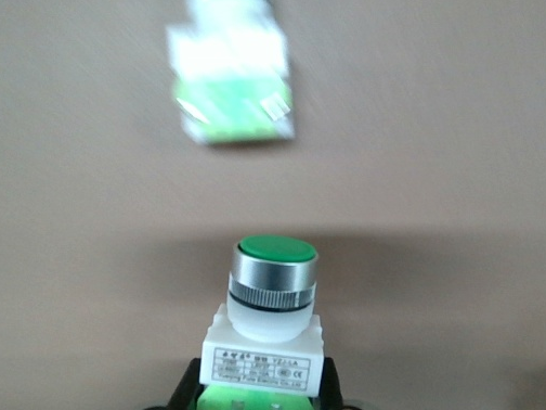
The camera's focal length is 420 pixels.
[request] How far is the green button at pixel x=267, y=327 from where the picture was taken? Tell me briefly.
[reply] 12.4 cm or so.
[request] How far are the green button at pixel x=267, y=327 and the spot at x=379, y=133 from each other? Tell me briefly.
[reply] Looks like 9.1 cm.
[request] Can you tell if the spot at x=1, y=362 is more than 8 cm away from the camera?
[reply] Yes.
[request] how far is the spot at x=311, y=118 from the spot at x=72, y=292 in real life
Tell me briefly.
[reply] The distance is about 12.5 cm.
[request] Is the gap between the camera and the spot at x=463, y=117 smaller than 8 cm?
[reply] No.
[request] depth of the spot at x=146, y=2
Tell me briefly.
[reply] Estimated at 16.6 cm.
